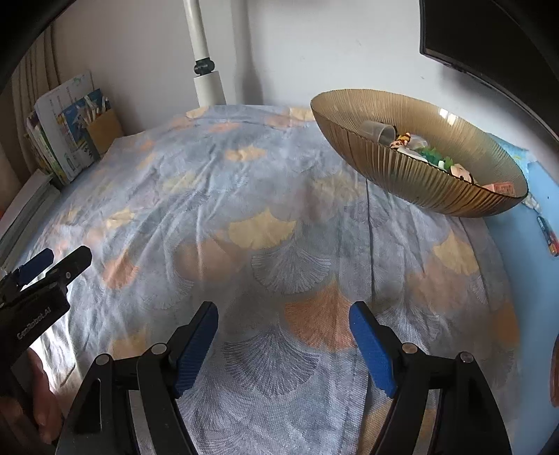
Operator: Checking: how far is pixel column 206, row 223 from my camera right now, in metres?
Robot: 0.184 m
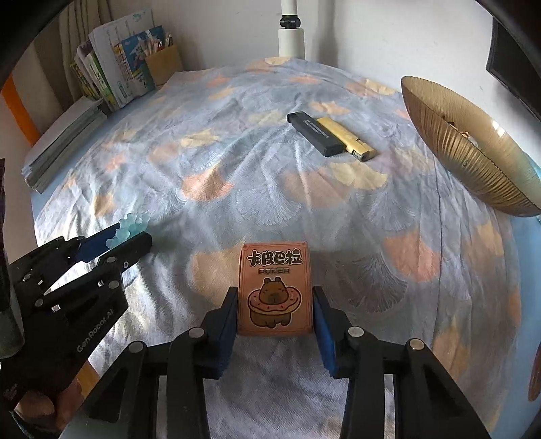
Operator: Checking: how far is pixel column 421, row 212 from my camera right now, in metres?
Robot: 0.147 m
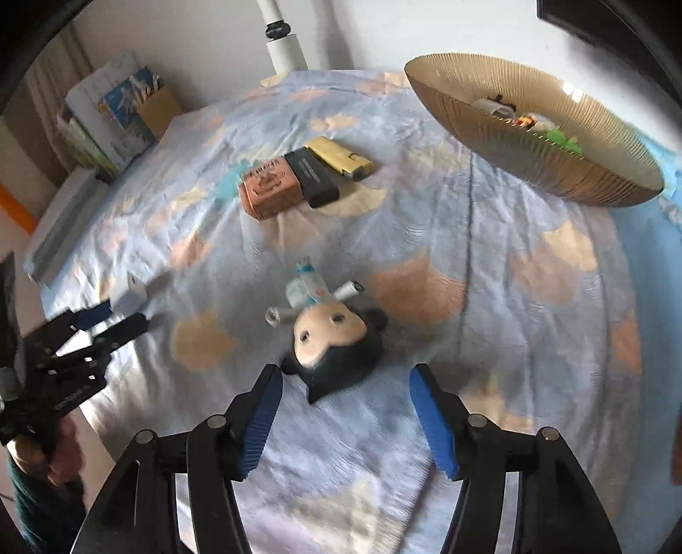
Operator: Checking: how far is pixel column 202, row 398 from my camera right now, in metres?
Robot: 0.133 m
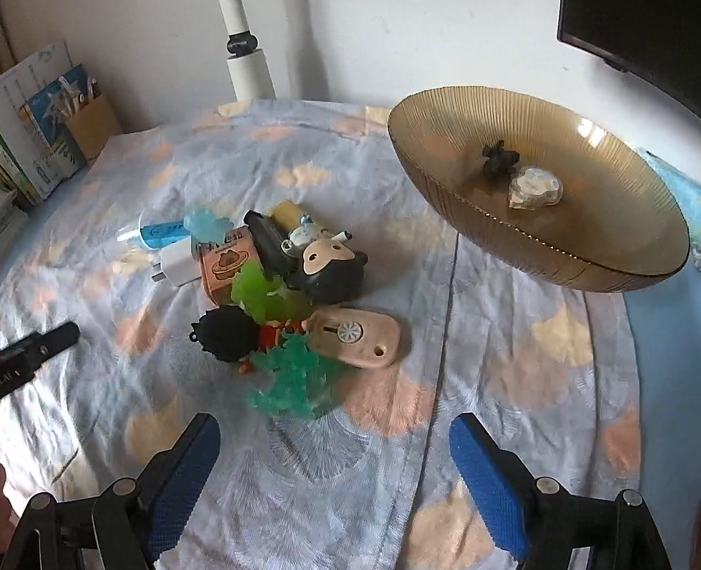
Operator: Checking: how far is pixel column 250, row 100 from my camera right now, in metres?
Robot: 0.343 m
